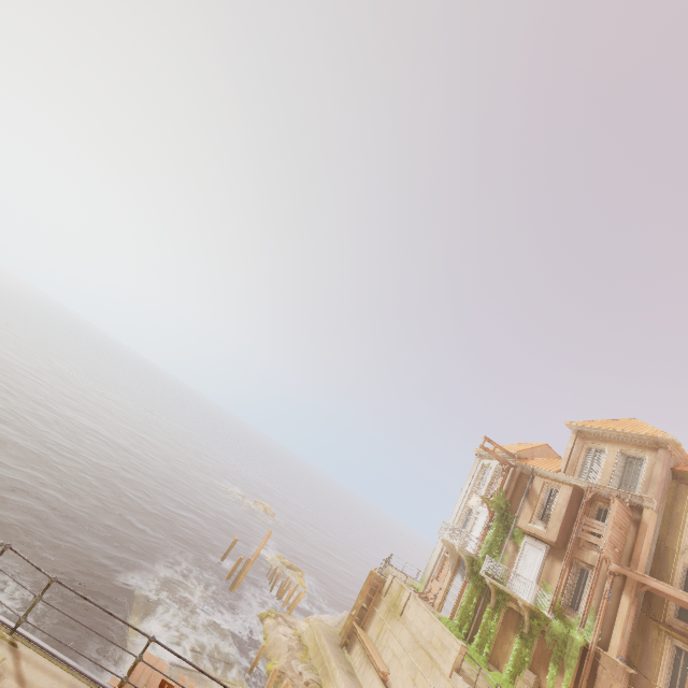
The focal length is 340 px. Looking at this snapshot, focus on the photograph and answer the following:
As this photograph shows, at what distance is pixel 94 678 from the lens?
20.9 ft

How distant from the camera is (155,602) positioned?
71.8ft

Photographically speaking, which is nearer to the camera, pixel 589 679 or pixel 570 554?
pixel 589 679

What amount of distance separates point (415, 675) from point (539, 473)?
49.9ft

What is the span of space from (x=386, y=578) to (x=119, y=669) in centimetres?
1649

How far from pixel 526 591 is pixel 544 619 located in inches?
73.0

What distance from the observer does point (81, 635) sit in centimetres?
1738

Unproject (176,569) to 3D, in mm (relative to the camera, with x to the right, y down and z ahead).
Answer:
(-13986, 18843, 28781)

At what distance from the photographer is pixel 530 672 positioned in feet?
61.5

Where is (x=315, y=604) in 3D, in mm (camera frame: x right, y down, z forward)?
(-3289, 30099, 39719)

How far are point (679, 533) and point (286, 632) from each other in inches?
1022

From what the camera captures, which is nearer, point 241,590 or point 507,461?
point 507,461

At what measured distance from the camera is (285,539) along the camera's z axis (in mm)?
58875

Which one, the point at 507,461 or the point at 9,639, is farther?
the point at 507,461

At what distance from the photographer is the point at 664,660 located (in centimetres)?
1714

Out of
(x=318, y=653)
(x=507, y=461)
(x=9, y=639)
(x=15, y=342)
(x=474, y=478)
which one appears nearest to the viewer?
(x=9, y=639)

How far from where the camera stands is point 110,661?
16422mm

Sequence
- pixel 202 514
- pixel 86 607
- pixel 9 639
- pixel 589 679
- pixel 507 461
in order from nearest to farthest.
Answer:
1. pixel 9 639
2. pixel 589 679
3. pixel 86 607
4. pixel 507 461
5. pixel 202 514

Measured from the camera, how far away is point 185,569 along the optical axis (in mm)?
29625

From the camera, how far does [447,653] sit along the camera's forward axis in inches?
704

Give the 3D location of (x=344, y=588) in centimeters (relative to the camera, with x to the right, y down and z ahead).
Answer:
(8, 3744, 5266)

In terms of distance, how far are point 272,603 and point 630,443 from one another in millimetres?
33036

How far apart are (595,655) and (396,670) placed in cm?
1048
